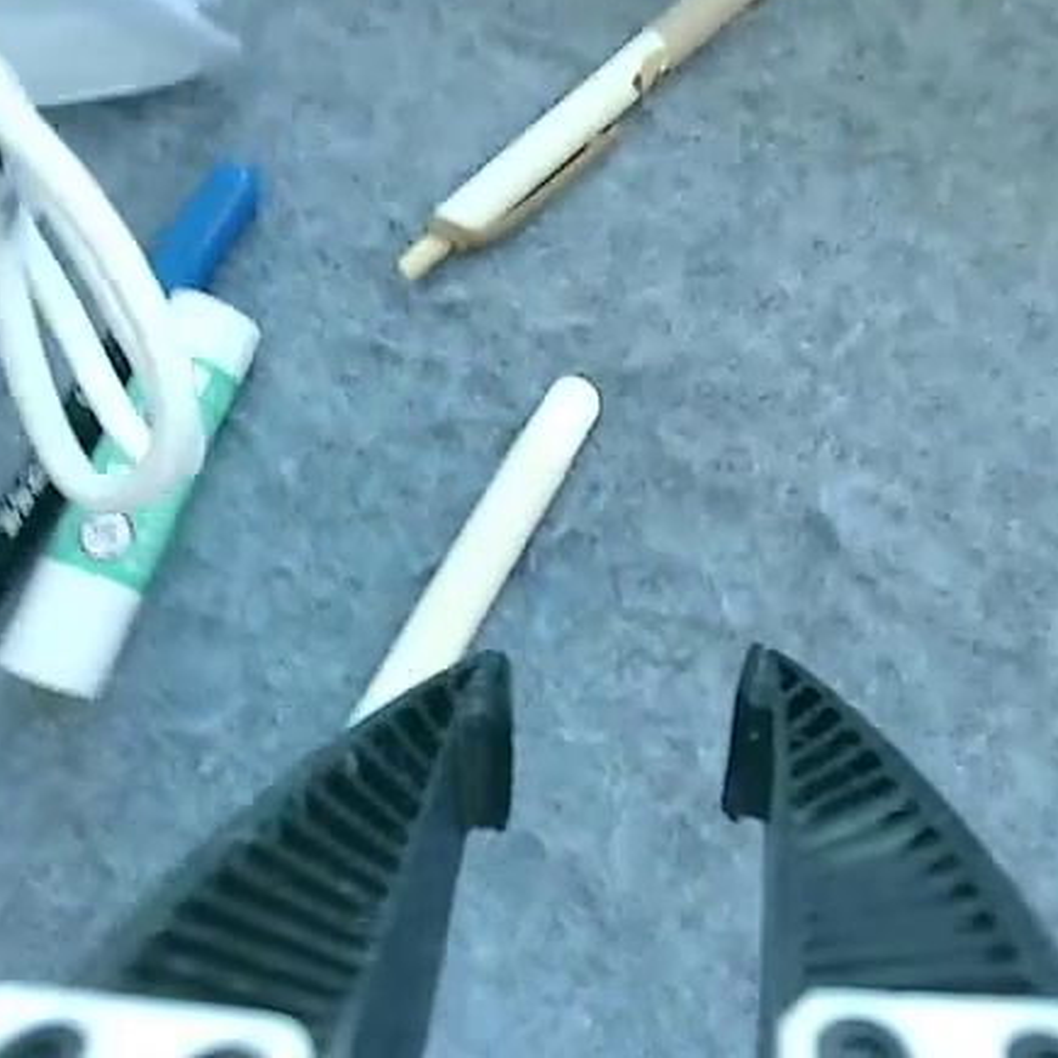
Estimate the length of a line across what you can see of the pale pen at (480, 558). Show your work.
True size ≈ 1.3 cm
Edges: (452, 542), (509, 576)
Apparent size = √((509 − 452)² + (576 − 542)²) = 66 px
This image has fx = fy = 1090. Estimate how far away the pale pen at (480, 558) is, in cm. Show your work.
Distance = focal length × true size / apparent size = 1090 × 1.3 / 66 = 21.5 cm
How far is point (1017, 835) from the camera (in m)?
0.196
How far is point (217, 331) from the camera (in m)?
0.223
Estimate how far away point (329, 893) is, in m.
0.090
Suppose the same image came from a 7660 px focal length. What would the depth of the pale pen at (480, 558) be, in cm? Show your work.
Distance = focal length × true size / apparent size = 7660 × 1.3 / 66 = 150.9 cm
